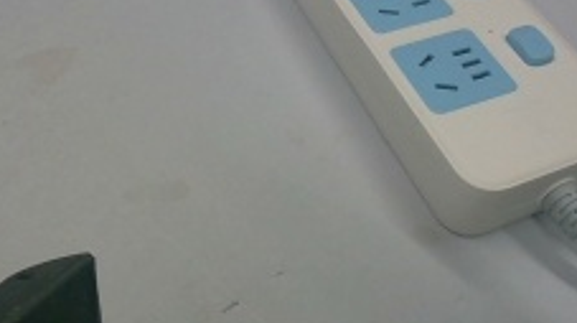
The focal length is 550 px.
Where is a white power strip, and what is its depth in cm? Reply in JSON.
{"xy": [499, 115], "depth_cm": 18.1}
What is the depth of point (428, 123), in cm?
17.9
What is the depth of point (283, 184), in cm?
20.0
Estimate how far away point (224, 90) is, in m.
0.223
